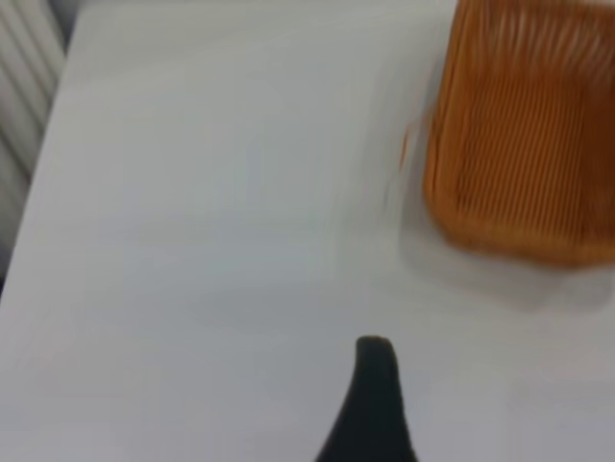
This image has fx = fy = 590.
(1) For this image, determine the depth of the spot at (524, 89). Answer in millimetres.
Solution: Depth: 650 millimetres.
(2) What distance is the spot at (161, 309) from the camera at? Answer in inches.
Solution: It's roughly 21.1 inches from the lens.
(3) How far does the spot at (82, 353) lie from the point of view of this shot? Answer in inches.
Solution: About 20.3 inches.
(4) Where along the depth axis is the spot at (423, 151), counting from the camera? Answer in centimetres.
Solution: 62.8 centimetres or so.
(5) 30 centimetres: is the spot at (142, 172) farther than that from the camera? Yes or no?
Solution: Yes.
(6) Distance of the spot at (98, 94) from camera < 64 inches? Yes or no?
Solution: Yes.
